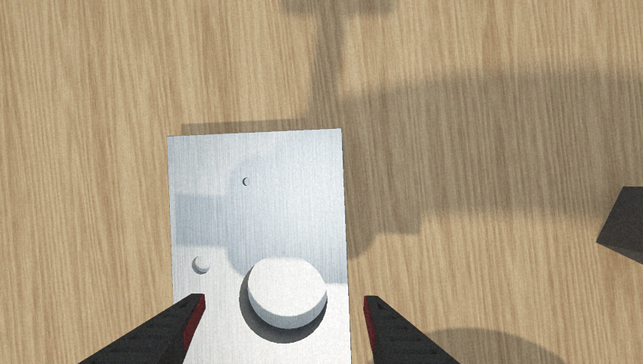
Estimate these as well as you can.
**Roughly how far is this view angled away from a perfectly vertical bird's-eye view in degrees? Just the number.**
2

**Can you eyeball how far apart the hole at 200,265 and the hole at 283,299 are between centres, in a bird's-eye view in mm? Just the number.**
47

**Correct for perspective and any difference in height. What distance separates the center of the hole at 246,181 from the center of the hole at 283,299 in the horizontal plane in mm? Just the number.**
64

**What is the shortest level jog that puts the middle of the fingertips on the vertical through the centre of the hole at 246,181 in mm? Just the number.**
55

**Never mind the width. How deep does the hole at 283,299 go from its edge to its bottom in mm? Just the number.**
18

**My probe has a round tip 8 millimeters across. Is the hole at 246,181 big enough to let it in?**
no

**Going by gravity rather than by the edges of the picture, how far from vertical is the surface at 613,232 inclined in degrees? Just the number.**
0

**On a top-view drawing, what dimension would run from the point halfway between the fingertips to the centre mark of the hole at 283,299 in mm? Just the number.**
15

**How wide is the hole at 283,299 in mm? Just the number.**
47

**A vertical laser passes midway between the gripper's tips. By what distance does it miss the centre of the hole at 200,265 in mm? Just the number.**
50

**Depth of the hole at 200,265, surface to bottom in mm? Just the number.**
4

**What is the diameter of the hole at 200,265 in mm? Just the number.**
10

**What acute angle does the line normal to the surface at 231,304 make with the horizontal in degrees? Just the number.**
90

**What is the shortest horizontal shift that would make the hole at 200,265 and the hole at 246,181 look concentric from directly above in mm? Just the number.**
50

